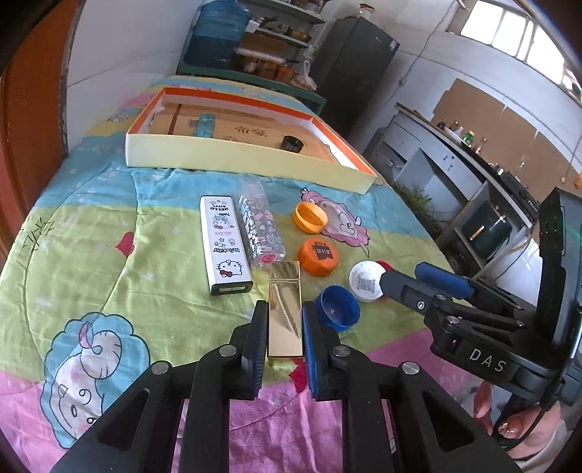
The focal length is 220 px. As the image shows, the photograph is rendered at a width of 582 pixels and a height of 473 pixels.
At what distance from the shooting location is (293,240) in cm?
18.0

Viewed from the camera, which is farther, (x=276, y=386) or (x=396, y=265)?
(x=396, y=265)

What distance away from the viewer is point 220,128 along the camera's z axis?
26.6 centimetres

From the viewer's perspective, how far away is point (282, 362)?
0.371 ft

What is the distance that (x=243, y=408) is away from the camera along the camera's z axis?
0.089 meters

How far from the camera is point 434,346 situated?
0.296 feet

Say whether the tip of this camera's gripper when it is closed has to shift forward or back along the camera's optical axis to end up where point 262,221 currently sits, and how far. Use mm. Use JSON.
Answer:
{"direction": "forward", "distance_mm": 25}

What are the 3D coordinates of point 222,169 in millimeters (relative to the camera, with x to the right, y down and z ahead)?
(-63, -79, 205)

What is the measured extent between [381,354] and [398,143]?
62.97 inches

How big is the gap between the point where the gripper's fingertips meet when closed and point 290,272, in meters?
0.021

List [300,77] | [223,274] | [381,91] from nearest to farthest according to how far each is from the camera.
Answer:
1. [223,274]
2. [300,77]
3. [381,91]

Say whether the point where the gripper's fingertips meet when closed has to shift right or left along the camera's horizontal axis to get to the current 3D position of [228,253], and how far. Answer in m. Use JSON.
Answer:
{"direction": "left", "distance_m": 0.036}

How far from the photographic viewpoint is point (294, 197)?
0.731ft

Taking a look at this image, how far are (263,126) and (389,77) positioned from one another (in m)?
2.508

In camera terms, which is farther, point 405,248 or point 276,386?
point 405,248

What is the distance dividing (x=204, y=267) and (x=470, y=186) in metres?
1.330

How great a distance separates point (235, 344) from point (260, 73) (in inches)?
50.46

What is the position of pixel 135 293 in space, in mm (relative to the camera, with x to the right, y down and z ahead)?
(-84, 24, 103)

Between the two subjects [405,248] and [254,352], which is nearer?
[254,352]

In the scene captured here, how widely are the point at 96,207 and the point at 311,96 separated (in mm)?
1238

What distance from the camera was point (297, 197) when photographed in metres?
0.225

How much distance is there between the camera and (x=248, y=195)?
0.168m

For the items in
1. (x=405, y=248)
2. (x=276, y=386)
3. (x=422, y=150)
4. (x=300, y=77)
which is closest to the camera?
(x=276, y=386)

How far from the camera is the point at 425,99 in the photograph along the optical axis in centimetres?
146.8

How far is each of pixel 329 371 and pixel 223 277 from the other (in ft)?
0.262

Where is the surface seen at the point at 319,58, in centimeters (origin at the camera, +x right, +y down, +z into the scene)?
(33.5, -193.3, 164.9)

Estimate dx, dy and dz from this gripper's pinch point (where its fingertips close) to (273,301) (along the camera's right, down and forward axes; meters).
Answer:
(-0.007, -0.007, -0.014)
